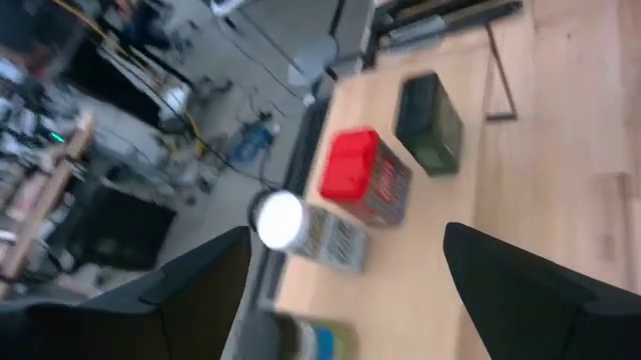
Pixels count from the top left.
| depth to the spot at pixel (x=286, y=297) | 35.9 centimeters |
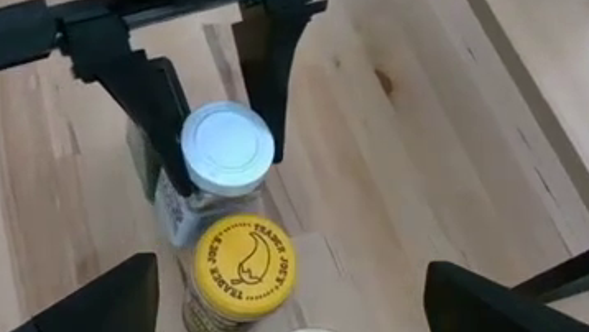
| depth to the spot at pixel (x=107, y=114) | 38.8 centimeters |
